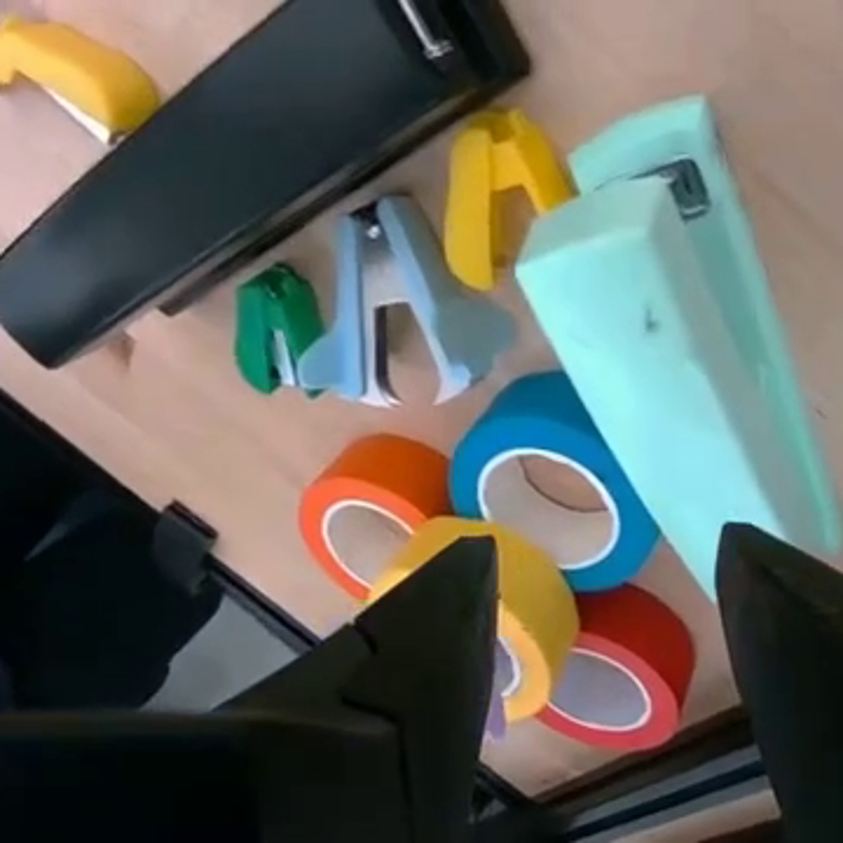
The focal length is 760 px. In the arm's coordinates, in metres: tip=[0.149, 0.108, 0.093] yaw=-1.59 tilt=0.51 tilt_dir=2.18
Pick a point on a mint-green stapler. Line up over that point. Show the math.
Mint-green stapler: at (682, 317)
Going straight down, the gripper lands at: (691, 390)
Gap right in the image ~ -0.003 m
Gap up in the image ~ 0.015 m
Image right, in the arm's axes = (cos(yaw), sin(yaw)) = (cos(-1.59), sin(-1.59)) = (-0.019, -1.000)
Image up, in the arm's axes = (-sin(yaw), cos(yaw)) = (1.000, -0.019)
Move = gap right * image right + gap up * image up = -0.003 * (-0.019, -1.000) + 0.015 * (1.000, -0.019) = (0.015, 0.003) m
New position = tip + move = (0.149, 0.108) + (0.015, 0.003) = (0.164, 0.111) m
Distance to move = sqrt(0.015**2 + 0.003**2) = 0.015 m
Lined up before moving (within 0.02 m)? 0.015 < 0.02, so yes
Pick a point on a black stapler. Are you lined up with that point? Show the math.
Black stapler: at (249, 162)
Going straight down, the gripper lands at: (691, 390)
Gap right in the image ~ -0.098 m
Gap up in the image ~ 0.029 m
Image right, in the arm's axes = (cos(yaw), sin(yaw)) = (cos(-1.59), sin(-1.59)) = (-0.019, -1.000)
Image up, in the arm's axes = (-sin(yaw), cos(yaw)) = (1.000, -0.019)
Move = gap right * image right + gap up * image up = -0.098 * (-0.019, -1.000) + 0.029 * (1.000, -0.019) = (0.031, 0.097) m
New position = tip + move = (0.149, 0.108) + (0.031, 0.097) = (0.180, 0.205) m
Distance to move = sqrt(0.031**2 + 0.097**2) = 0.102 m
Lined up (within 0.02 m)? 0.102 >= 0.02, so no
